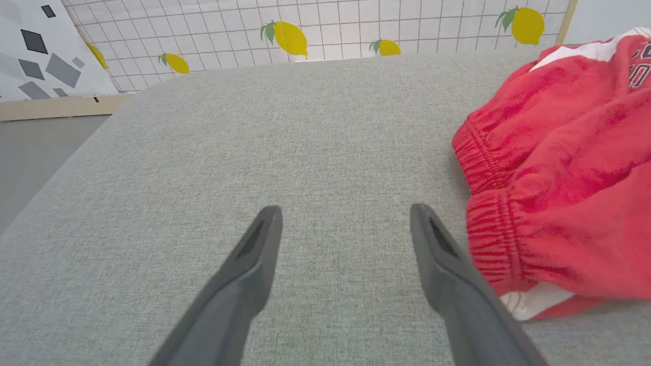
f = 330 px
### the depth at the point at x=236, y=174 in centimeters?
24.1 centimetres

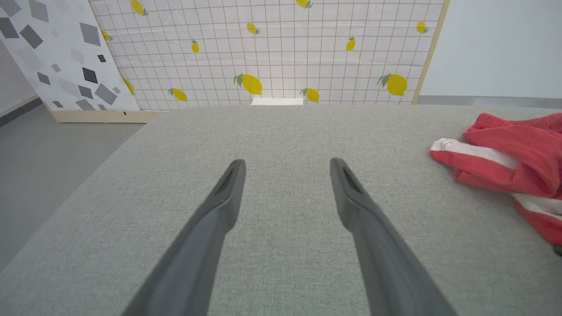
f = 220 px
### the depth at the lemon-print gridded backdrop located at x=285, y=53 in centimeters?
81.5 centimetres

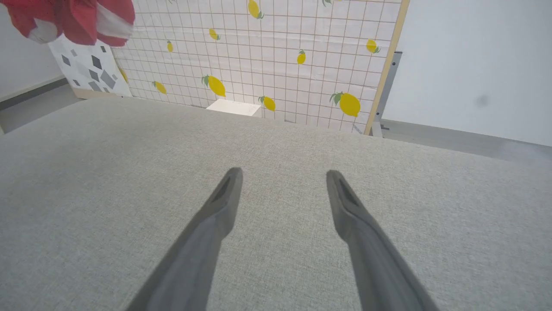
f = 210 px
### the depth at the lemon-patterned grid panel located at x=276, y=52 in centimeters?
79.9 centimetres

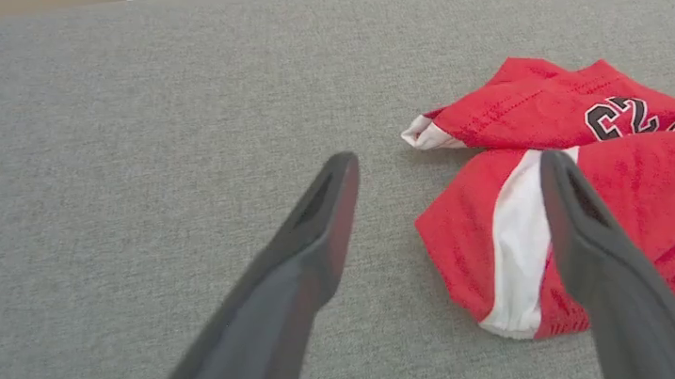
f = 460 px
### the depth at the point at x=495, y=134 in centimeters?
19.8 centimetres

